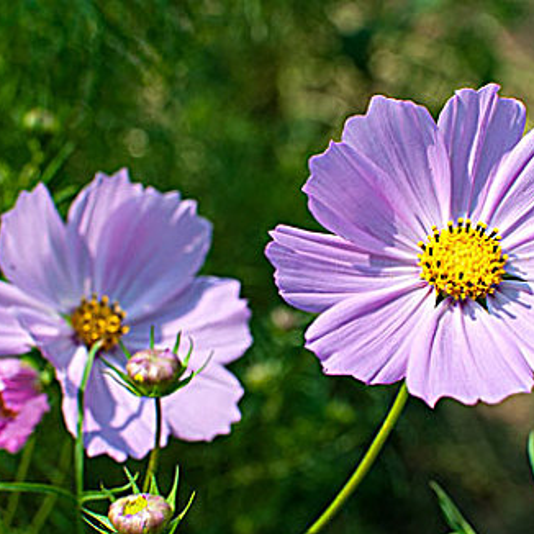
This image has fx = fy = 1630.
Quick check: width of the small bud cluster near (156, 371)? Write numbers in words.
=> One centimetre
